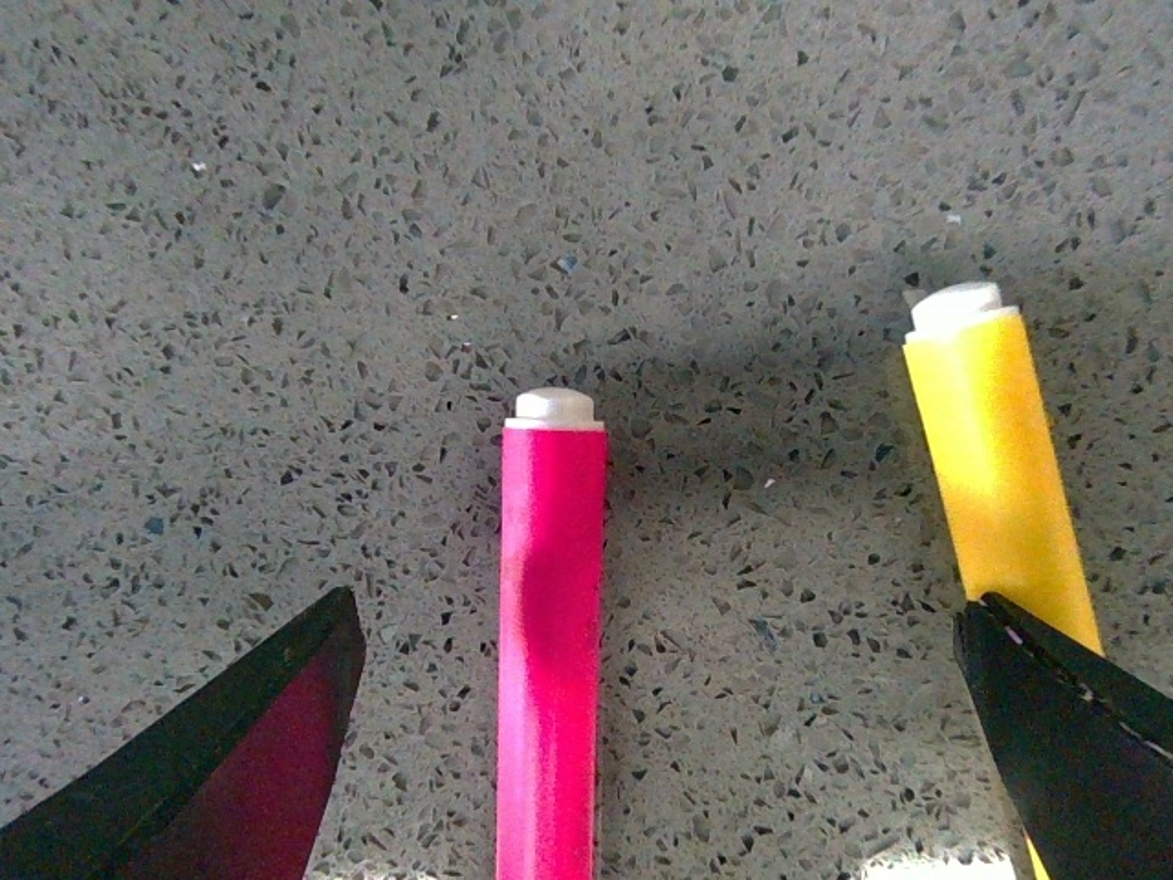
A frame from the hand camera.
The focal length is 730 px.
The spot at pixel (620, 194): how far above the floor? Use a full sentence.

Measured up from the floor, the spot at pixel (620, 194) is at 0 mm.

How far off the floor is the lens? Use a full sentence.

The lens's height over the floor is 112 mm.

